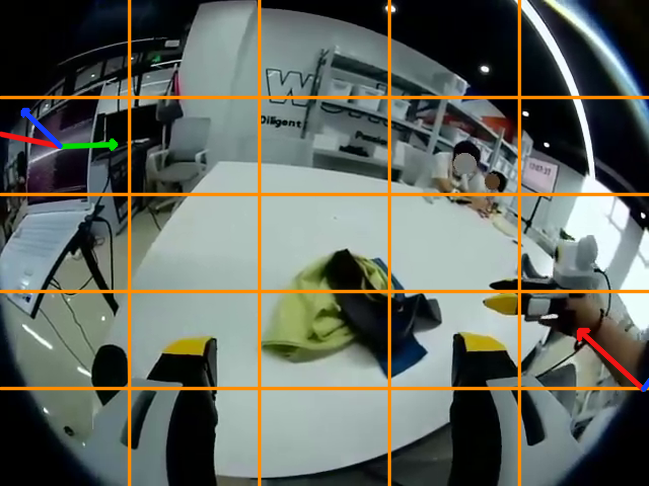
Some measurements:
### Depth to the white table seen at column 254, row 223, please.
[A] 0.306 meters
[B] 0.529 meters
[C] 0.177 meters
B

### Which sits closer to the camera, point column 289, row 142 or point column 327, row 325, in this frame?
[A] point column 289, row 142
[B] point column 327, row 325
B

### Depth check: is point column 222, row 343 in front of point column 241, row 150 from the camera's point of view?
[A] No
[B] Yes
B

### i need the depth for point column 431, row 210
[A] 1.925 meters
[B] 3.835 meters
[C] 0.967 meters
C

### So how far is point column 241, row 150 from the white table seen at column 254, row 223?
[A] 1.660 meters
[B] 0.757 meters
B

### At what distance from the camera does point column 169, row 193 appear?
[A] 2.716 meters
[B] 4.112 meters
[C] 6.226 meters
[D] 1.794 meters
D

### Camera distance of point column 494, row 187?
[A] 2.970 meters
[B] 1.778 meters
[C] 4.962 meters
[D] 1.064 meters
B

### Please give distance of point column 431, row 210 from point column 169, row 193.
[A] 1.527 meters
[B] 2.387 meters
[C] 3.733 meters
B

